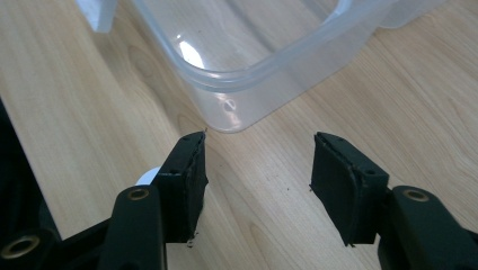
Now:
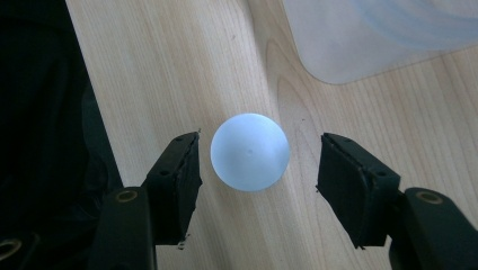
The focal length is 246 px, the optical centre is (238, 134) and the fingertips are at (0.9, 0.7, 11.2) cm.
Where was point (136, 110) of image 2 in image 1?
[82, 198]
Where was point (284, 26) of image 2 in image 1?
[188, 102]
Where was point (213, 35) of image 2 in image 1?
[136, 123]
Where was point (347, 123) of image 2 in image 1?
[256, 157]
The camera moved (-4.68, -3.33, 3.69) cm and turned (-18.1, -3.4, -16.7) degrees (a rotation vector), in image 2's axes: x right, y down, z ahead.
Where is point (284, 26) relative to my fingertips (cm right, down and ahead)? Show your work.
Match in image 1: (188, 102)
Lens distortion: small
Without the rotation = (188, 102) rotated by (18.1, 3.4, 16.7) degrees = (223, 6)
Disparity in x = 223 - 284 = -61 px
Pixels from centre = 223 - 238 = -15 px
Depth = (focal length * move right - pixels from centre * move ahead) / disparity = (246 * (-4.68) - (-15) * 3.69) / (-61) = (-1151.28 - (-55.35)) / (-61) = -1095.93 / (-61) = 18.0 cm
Right of the camera ≈ 3.4 cm
Down from the camera ≈ -8.0 cm
Offset = (right, down, depth) - fingertips = (3.4, -8.0, 18.0) - (0.9, 0.7, 11.2) = (2.5, -8.7, 6.8) cm
If I closed now, would that point be between the fingertips? no
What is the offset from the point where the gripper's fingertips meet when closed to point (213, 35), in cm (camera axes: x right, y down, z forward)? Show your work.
Match in image 1: (136, 123)
Lens distortion: small
Without the rotation = (136, 123) rotated by (18.1, 3.4, 16.7) degrees = (164, 14)
Disparity in x = 164 - 213 = -49 px
Pixels from centre = 164 - 238 = -74 px
Depth = (focal length * move right - pixels from centre * move ahead) / disparity = (246 * (-4.68) - (-74) * 3.69) / (-49) = (-1151.28 - (-273.06)) / (-49) = -878.22 / (-49) = 17.9 cm
Right of the camera = (x - centre x) * depth / focal length = (213 - 238) * 17.9 / 246 = -1.8 cm
Down from the camera = (y - centre y) * depth / focal length = (35 - 134) * 17.9 / 246 = -7.2 cm
Offset = (right, down, depth) - fingertips = (-1.8, -7.2, 17.9) - (0.9, 0.7, 11.2) = (-2.7, -7.9, 6.7) cm
If I closed now, would that point be between the fingertips? no
